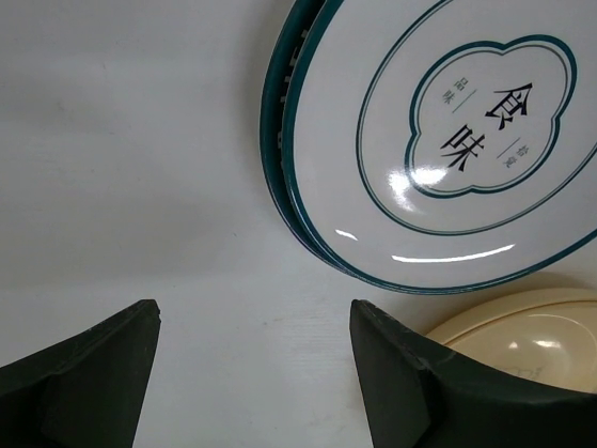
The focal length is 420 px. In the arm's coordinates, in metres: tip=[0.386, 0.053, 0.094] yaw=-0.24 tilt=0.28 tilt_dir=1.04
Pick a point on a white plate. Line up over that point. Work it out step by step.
White plate: at (446, 122)
Going straight down, the gripper lands at: (243, 207)
Offset right in the image ≈ 0.090 m
Offset up in the image ≈ 0.045 m
Image right, in the arm's axes = (cos(yaw), sin(yaw)) = (cos(-0.24), sin(-0.24)) = (0.971, -0.238)
Image up, in the arm's axes = (-sin(yaw), cos(yaw)) = (0.238, 0.971)
Move = offset right * image right + offset up * image up = 0.090 * (0.971, -0.238) + 0.045 * (0.238, 0.971) = (0.098, 0.022) m
New position = tip + move = (0.386, 0.053) + (0.098, 0.022) = (0.484, 0.075) m
Length of the move = sqrt(0.098^2 + 0.022^2) = 0.100 m
Lined up already (within 0.02 m)? 0.100 >= 0.02, so no
